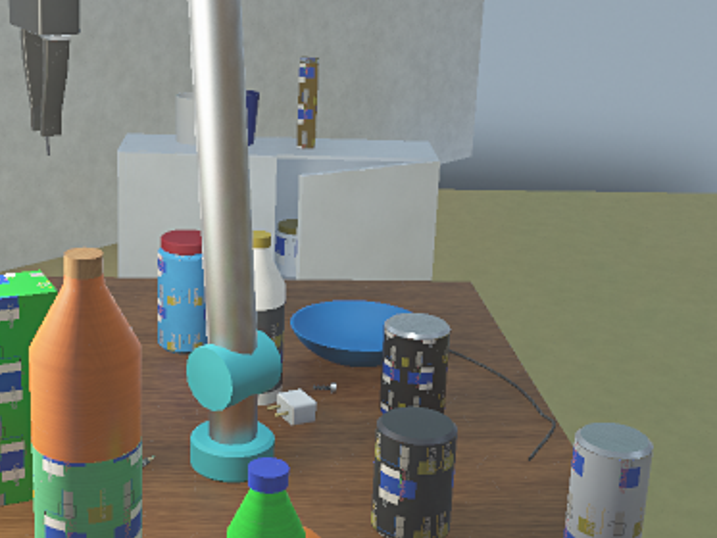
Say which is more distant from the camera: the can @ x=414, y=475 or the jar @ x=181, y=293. The jar
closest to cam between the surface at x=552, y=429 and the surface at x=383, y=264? The surface at x=552, y=429
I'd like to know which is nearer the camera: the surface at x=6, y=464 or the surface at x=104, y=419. The surface at x=104, y=419
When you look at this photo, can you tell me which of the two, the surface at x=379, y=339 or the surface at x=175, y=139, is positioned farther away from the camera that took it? The surface at x=175, y=139
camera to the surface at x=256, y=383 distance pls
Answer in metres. 1.19 m
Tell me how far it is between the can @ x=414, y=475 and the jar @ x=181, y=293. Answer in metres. 0.49 m
